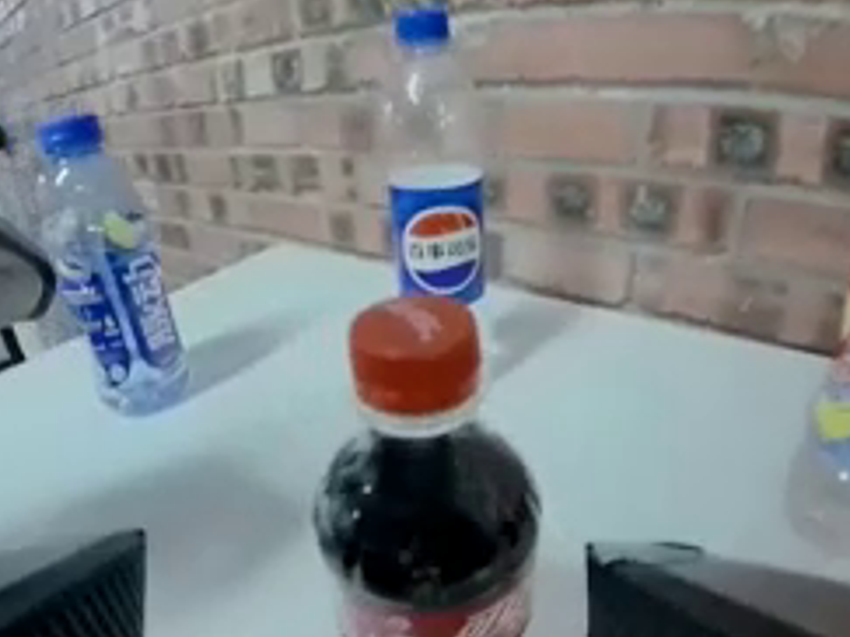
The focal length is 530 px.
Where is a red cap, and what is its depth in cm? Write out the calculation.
Position in the image: (418, 358)
Edges: (351, 355), (477, 355)
Size in the image = 477 - 351 = 126 px
Physical size ≈ 2.7 cm
Depth = focal length * physical size / size in the image = 530 * 2.7 / 126 = 11.4 cm
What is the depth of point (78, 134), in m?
0.306
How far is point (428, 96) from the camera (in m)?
0.282
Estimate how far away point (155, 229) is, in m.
0.958
